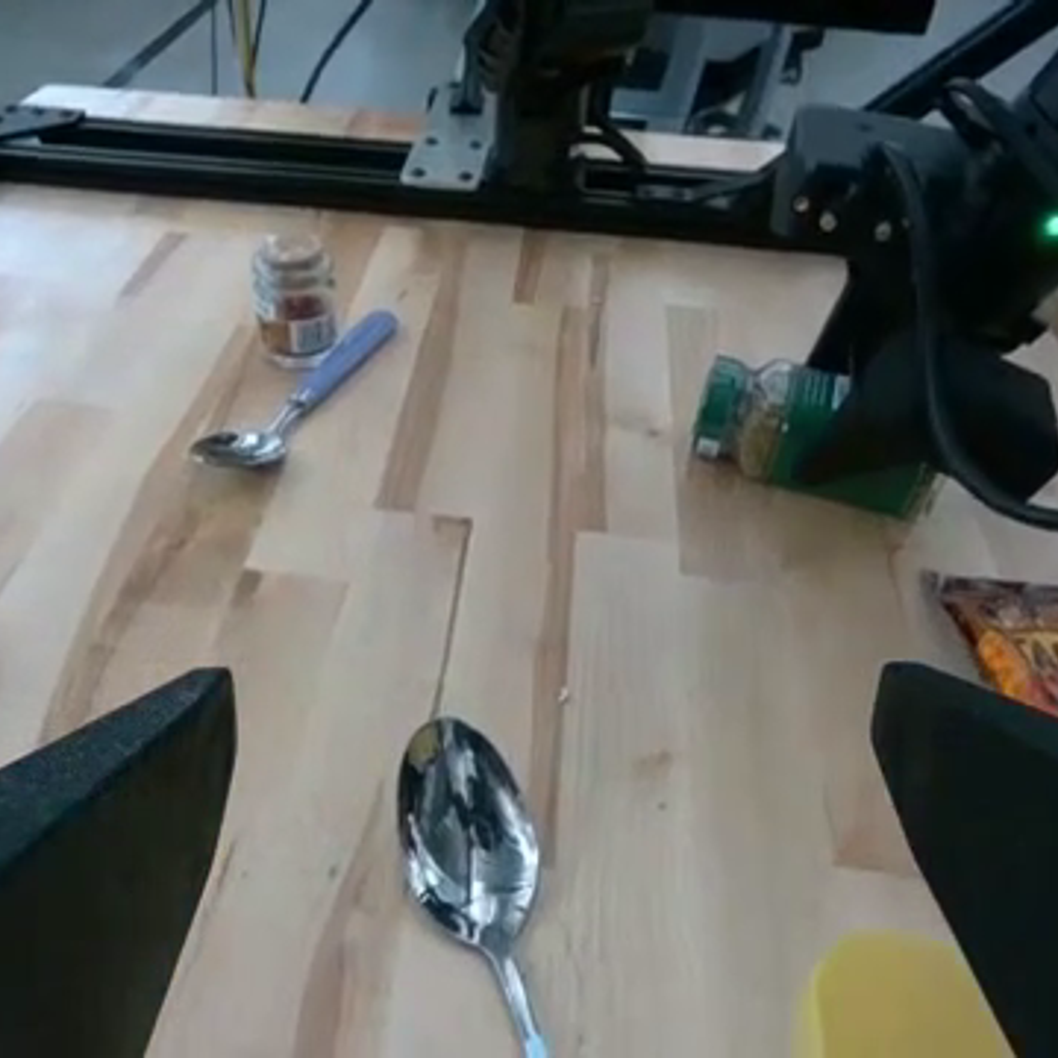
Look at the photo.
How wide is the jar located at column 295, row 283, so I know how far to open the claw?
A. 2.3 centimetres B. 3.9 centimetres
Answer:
B
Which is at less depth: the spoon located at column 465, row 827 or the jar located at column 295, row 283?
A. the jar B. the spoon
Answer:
B
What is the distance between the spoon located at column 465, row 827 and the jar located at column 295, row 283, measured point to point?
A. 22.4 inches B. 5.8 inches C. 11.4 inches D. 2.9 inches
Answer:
C
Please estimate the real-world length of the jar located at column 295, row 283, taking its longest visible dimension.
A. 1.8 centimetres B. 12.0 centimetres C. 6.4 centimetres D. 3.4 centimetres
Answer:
C
